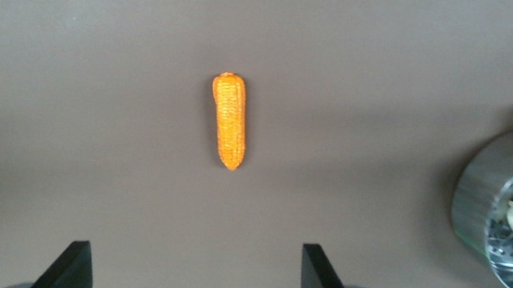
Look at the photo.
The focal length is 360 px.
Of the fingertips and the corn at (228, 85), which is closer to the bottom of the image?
The fingertips are nearer the bottom of the image than the corn at (228, 85).

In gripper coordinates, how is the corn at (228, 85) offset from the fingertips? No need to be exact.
1 inch to the right, then 3 inches up, then 12 inches forward.

